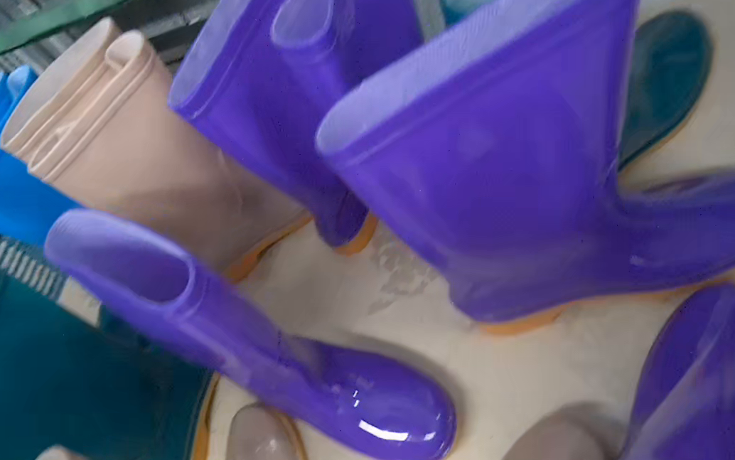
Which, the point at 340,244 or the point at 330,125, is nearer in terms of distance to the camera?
the point at 330,125

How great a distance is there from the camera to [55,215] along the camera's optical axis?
1.748 feet

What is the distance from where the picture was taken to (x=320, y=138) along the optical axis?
27.8cm

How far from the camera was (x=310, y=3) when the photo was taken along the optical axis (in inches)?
13.11

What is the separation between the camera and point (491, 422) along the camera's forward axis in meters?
0.424

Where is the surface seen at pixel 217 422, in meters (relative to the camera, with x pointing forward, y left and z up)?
(0.517, 0.174, -0.208)

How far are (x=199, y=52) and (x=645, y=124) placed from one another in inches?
15.37

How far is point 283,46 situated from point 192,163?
21.5 centimetres

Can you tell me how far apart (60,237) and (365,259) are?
0.323 m

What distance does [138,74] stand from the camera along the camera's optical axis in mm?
416

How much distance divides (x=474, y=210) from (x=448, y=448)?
0.648 ft

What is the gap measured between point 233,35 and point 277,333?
0.687 ft

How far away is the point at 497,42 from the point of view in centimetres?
25.3

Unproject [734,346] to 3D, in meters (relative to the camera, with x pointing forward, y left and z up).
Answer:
(0.162, -0.111, -0.035)

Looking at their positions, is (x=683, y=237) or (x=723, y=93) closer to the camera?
(x=683, y=237)

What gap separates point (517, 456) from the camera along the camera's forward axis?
1.254ft

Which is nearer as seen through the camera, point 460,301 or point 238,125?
point 238,125

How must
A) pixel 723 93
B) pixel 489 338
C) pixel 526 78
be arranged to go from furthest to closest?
1. pixel 723 93
2. pixel 489 338
3. pixel 526 78

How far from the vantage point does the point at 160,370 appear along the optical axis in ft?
1.598

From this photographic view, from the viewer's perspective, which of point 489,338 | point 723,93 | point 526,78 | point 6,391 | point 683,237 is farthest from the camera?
point 723,93

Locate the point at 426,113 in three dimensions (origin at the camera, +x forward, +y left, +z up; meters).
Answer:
(0.266, -0.028, 0.055)

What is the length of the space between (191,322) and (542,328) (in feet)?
1.038

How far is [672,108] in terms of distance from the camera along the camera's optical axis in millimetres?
482
